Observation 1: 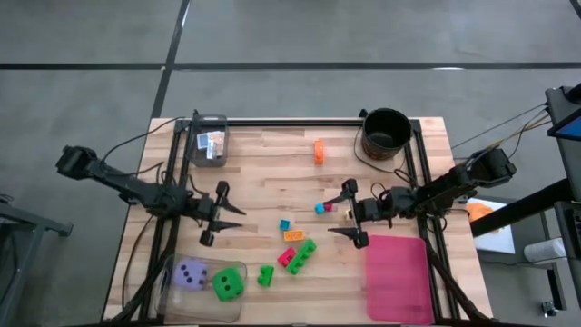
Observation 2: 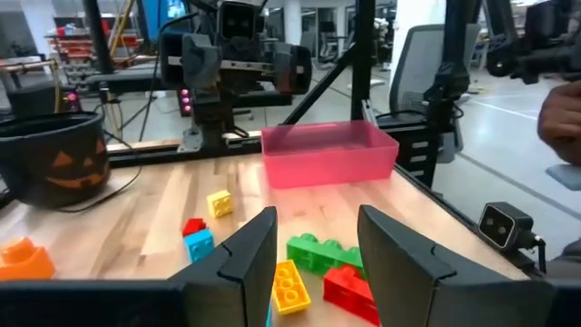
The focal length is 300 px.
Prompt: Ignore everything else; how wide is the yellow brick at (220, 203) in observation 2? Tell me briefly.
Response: 37 mm, roughly.

